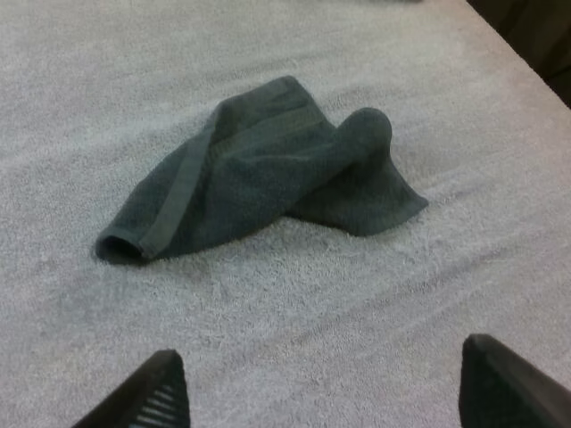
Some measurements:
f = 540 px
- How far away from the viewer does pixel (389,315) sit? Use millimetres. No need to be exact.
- 441 mm.
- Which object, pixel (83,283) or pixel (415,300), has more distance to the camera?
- Pixel (415,300).
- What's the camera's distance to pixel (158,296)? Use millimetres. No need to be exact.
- 398 mm.
